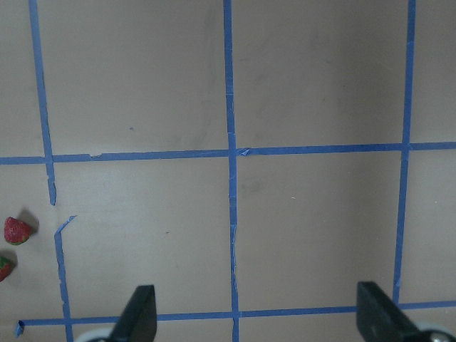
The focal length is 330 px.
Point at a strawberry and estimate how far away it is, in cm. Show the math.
Position in the image: (18, 231)
Opposite edges: (11, 244), (20, 221)
Size in the image = √((20 - 11)² + (244 - 221)²) = 25 px
True size ≈ 3.2 cm
Depth = focal length · true size / size in the image = 330 · 3.2 / 25 = 42.2 cm
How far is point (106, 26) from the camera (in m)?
0.41
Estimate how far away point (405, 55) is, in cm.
42.8
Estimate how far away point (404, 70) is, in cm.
43.0
